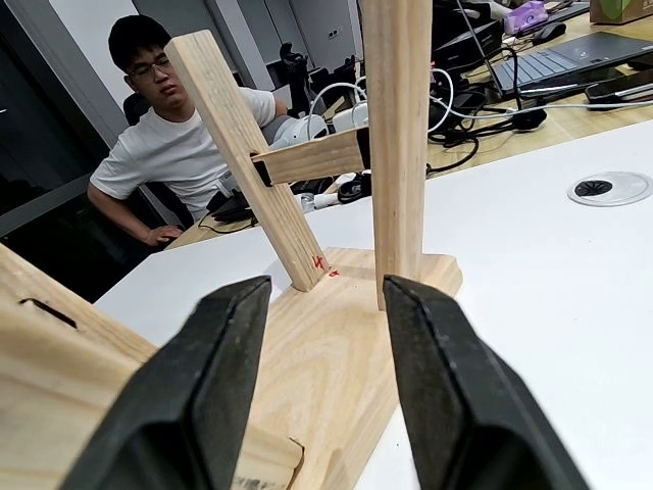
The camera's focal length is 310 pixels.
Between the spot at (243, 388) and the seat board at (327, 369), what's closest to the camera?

The spot at (243, 388).

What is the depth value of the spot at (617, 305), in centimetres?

~18.5 cm.

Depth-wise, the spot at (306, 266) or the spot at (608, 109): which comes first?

The spot at (306, 266).

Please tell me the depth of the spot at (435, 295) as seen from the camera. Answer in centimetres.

~7.5 cm.

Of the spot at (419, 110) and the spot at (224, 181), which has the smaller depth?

The spot at (419, 110).

